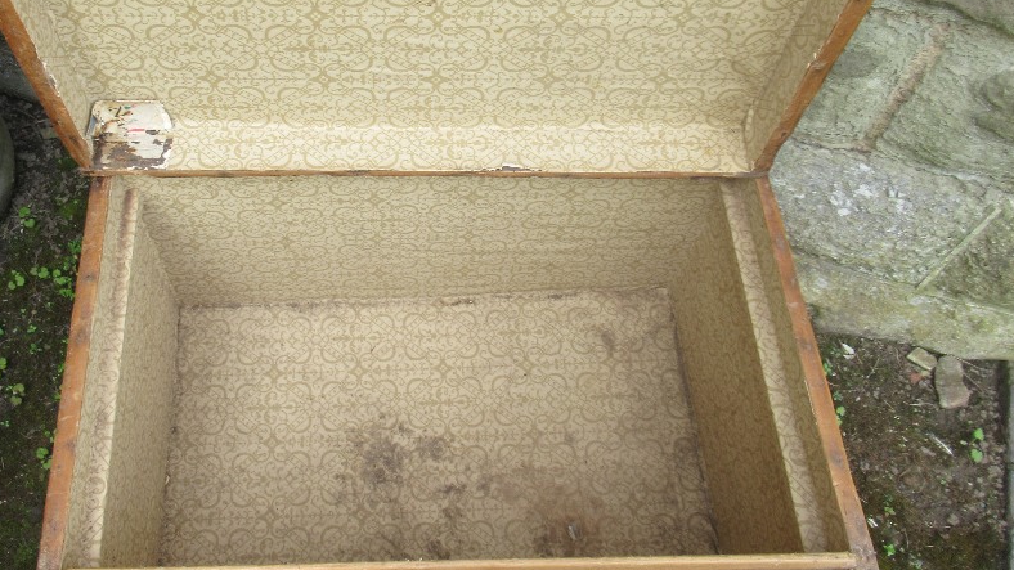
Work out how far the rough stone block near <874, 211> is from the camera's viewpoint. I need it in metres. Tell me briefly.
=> Estimated at 1.27 m.
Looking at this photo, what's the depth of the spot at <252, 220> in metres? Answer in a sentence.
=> The camera is 1.28 m from the spot at <252, 220>.
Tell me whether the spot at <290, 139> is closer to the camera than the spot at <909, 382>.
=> yes
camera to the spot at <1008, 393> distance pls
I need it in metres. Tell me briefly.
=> Close to 1.42 m.
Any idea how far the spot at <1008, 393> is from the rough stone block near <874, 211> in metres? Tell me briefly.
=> Looks like 0.39 m.
